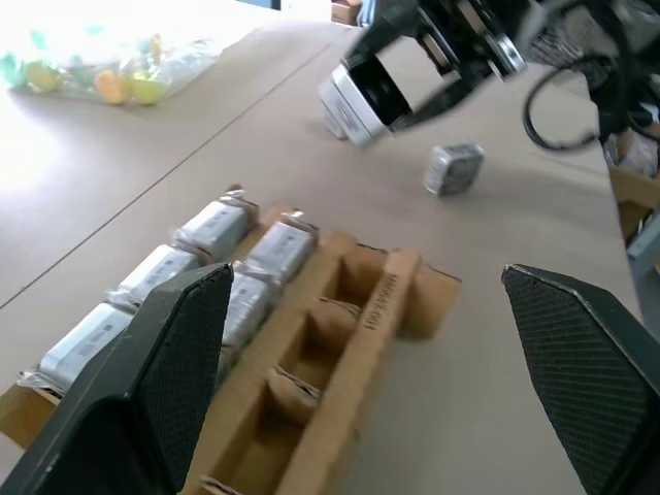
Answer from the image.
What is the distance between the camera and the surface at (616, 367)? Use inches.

The depth of the surface at (616, 367) is 2.5 inches.

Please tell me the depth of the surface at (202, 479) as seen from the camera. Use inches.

From where the picture was taken, the surface at (202, 479) is about 6.1 inches away.

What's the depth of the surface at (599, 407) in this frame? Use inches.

The estimated depth of the surface at (599, 407) from the camera is 2.6 inches.

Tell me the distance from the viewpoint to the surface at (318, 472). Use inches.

Relative to the camera, the surface at (318, 472) sits at a depth of 6.2 inches.

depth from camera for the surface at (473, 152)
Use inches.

Looking through the camera, the surface at (473, 152) is about 13.1 inches away.

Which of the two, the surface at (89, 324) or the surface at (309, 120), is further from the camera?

Seen from the camera, of the surface at (89, 324) and the surface at (309, 120) the further one is the surface at (309, 120).

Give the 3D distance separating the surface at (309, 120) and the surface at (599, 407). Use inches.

The straight-line distance between the surface at (309, 120) and the surface at (599, 407) is 16.0 inches.

